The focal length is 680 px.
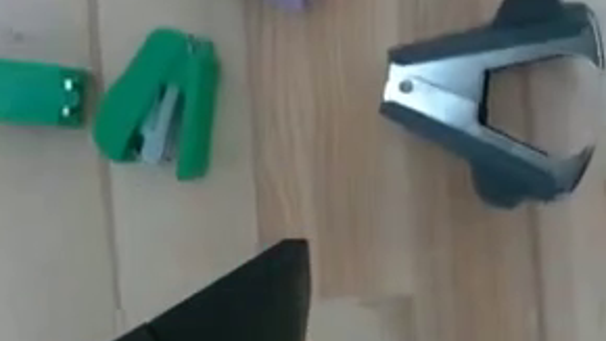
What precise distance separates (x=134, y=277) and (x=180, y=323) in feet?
0.45

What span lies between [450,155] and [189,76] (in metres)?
0.07

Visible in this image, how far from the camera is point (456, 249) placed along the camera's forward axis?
18.1 centimetres

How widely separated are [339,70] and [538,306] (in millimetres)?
84

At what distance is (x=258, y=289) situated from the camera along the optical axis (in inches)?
3.46

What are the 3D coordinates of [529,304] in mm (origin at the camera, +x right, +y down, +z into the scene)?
(61, 36, 177)

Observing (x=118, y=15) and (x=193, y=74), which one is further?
(x=118, y=15)

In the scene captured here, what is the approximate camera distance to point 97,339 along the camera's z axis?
215 mm

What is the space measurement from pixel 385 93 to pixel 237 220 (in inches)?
2.30

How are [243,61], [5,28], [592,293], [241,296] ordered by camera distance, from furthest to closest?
1. [5,28]
2. [243,61]
3. [592,293]
4. [241,296]

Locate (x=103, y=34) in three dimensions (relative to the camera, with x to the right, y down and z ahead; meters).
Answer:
(-0.056, -0.039, 0.207)

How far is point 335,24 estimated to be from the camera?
0.19 meters

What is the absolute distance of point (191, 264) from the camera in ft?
0.67

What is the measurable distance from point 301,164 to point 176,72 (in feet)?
0.14

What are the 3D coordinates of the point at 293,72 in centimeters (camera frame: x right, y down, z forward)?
(-0.2, -2.7, 19.1)

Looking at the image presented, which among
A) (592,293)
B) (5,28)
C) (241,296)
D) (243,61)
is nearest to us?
(241,296)

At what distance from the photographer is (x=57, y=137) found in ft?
0.70

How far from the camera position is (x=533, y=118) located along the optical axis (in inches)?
6.80

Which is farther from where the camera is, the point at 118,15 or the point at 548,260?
the point at 118,15

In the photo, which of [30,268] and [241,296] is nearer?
[241,296]

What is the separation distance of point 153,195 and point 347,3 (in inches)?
3.10

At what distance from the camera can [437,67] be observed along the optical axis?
16.4cm

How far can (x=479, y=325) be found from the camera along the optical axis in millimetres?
181
